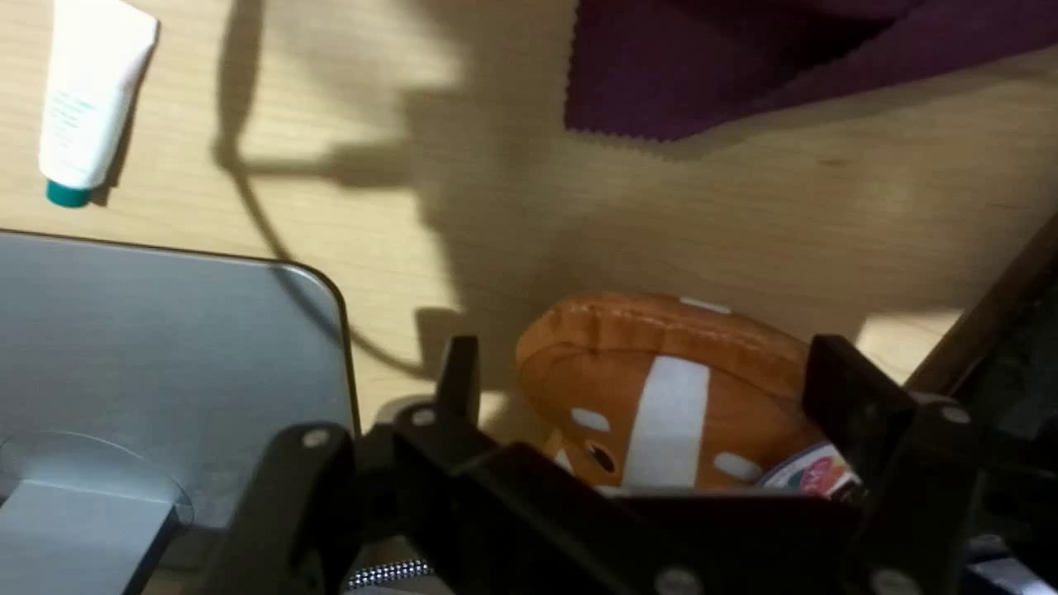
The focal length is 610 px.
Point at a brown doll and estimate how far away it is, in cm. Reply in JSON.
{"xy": [596, 364], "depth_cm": 17.7}
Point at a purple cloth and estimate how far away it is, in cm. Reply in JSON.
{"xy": [702, 66], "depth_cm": 16.2}
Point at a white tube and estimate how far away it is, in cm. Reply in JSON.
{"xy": [96, 98], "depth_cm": 17.2}
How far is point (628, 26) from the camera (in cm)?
15.8
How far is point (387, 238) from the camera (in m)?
0.205
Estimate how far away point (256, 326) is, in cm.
22.6
